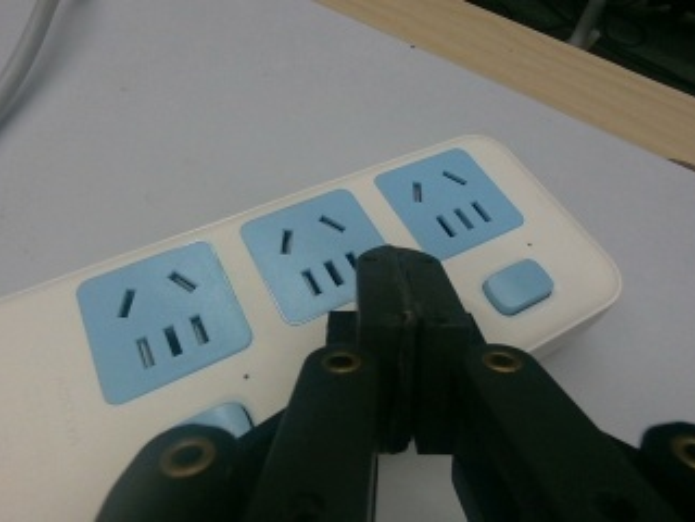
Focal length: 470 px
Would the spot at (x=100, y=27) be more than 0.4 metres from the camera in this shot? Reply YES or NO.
NO
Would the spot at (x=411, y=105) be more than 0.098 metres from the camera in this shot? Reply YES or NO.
YES
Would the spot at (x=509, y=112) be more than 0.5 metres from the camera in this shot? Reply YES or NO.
NO
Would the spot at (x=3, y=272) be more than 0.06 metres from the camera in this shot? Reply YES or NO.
YES
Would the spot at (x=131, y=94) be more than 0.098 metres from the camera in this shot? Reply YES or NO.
YES
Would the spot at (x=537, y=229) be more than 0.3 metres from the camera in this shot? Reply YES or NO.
NO
